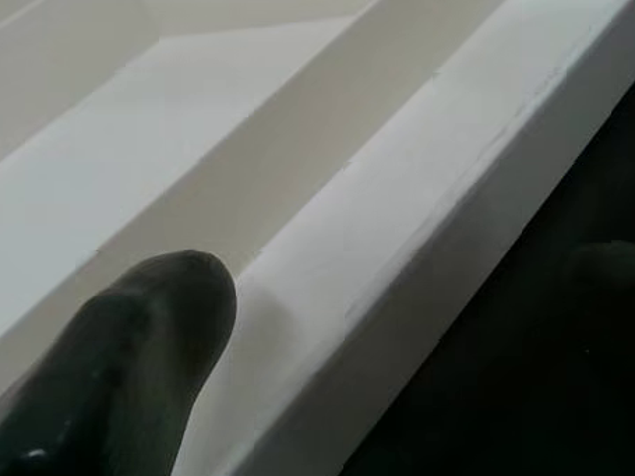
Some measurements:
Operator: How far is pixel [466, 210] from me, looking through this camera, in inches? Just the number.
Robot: 3.9
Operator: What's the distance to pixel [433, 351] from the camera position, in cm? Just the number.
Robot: 11.2
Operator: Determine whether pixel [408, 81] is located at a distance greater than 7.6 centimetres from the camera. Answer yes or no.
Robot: yes
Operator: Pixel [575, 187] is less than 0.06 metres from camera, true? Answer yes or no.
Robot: no
